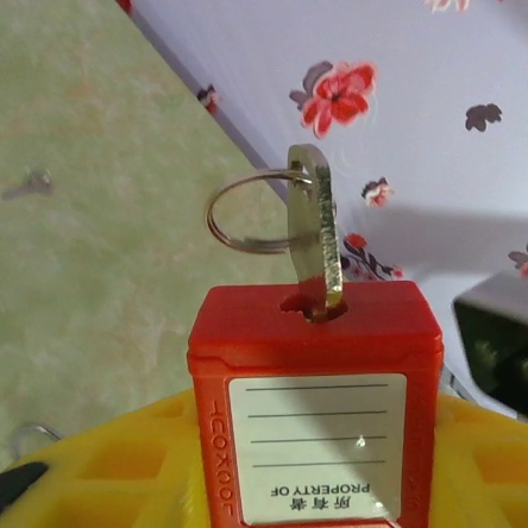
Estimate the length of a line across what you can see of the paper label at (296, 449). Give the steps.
Physical size ≈ 2.6 cm
Edge pixels: (236, 452), (402, 446)
Size in the image = sqrt((402 - 236)^2 + (452 - 446)^2) = 166 px
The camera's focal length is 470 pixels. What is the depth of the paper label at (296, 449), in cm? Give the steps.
Depth = focal length * physical size / size in the image = 470 * 2.6 / 166 = 7.4 cm
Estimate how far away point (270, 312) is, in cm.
7.5
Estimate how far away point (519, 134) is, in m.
0.551
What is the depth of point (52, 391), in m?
0.328
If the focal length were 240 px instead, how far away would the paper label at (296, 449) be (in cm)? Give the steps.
Depth = focal length * physical size / size in the image = 240 * 2.6 / 166 = 3.8 cm
